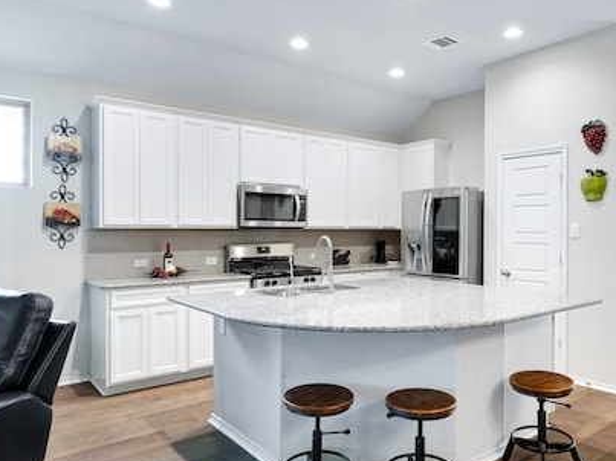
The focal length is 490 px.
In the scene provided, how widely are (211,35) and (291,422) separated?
330 centimetres

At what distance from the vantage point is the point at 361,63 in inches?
196

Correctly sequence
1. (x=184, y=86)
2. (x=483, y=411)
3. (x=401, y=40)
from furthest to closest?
1. (x=184, y=86)
2. (x=401, y=40)
3. (x=483, y=411)

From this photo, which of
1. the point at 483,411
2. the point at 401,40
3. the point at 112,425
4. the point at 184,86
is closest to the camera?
the point at 483,411

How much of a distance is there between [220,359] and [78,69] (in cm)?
299

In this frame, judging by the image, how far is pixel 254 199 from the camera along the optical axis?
5284 millimetres

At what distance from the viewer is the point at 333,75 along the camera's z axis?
540 centimetres

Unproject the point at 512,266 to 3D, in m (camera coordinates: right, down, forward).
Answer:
(2.01, 0.35, 4.59)

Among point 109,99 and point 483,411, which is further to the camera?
point 109,99

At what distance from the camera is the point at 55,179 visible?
4.66 metres

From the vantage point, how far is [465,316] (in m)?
2.38

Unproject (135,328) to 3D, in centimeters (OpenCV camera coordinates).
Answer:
(-142, 83, 437)

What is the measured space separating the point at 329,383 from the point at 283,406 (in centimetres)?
28

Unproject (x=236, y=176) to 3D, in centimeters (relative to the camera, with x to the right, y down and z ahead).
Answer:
(-72, -56, 519)

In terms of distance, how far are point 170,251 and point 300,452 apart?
2.85 metres

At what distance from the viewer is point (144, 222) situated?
15.5ft

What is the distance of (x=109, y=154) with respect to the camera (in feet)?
14.9

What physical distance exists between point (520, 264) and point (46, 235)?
4308 mm

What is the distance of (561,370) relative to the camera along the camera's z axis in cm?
417

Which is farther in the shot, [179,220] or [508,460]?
[179,220]

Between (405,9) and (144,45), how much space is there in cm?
231

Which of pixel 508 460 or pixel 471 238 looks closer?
pixel 508 460

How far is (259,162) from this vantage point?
5.33 metres
